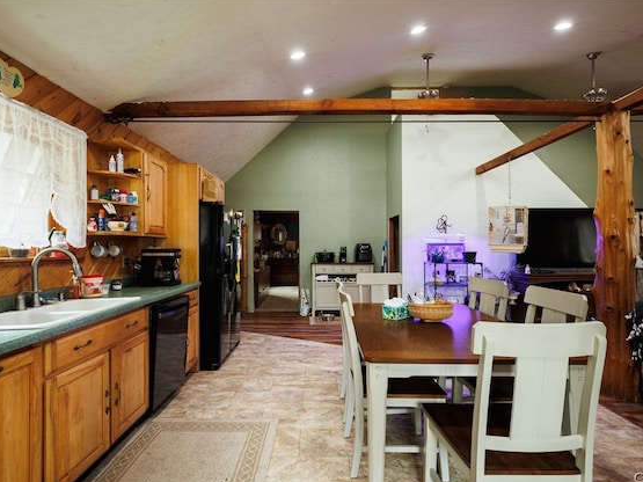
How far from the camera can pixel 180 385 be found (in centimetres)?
316

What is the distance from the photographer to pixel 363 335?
6.75 ft

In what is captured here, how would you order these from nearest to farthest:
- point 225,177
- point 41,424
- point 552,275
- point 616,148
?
point 41,424 → point 616,148 → point 552,275 → point 225,177

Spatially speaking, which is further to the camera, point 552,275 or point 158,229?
point 552,275

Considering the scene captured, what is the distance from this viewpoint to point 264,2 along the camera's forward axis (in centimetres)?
278

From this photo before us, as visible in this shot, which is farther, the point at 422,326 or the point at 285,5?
the point at 285,5

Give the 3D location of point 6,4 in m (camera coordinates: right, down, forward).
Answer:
(-1.64, -1.23, 1.92)

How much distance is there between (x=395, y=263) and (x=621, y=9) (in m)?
4.26

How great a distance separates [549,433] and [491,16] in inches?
145

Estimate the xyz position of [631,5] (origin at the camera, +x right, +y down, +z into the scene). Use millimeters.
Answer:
(2719, -2068, 3411)

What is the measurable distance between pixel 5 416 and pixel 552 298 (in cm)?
272

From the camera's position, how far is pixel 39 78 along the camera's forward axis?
8.13 feet

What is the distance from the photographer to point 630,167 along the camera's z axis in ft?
11.2

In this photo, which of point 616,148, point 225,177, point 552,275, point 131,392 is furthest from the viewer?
point 225,177

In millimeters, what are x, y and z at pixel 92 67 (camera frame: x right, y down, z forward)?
(-1638, -1235, 2645)

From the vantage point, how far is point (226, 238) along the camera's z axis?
441cm

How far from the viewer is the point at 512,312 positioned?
5.68 m

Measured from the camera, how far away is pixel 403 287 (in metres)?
5.87

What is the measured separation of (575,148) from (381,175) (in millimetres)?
3096

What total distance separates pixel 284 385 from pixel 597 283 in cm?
297

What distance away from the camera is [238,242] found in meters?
4.71

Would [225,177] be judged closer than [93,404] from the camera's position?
No

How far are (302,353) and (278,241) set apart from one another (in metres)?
7.90
